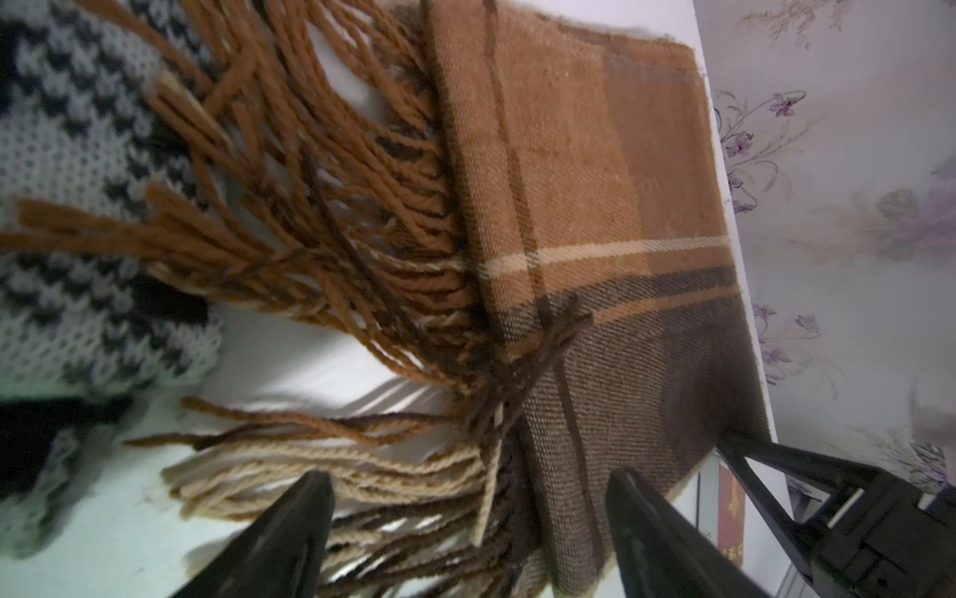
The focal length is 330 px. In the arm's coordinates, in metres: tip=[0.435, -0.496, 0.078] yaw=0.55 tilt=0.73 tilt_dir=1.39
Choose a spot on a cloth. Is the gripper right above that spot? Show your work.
Cloth: pixel (575, 121)
Spot straight below the gripper: (410, 429)
Error right in the picture ≈ 0.085 m
Error up in the picture ≈ 0.142 m
Picture right, in the arm's axes = (cos(yaw), sin(yaw)) = (cos(0.55), sin(0.55)) = (0.853, 0.523)
Picture up, in the arm's axes = (-sin(yaw), cos(yaw)) = (-0.523, 0.853)
Move = error right · picture right + error up · picture up = 0.085 · (0.853, 0.523) + 0.142 · (-0.523, 0.853) = (-0.002, 0.166) m
Target = tip + move = (0.435, -0.496) + (-0.002, 0.166) = (0.433, -0.330) m
Distance to move = √((-0.002)² + 0.166²) = 0.166 m
Lined up (within 0.02 m)? 0.166 ≥ 0.02, so no
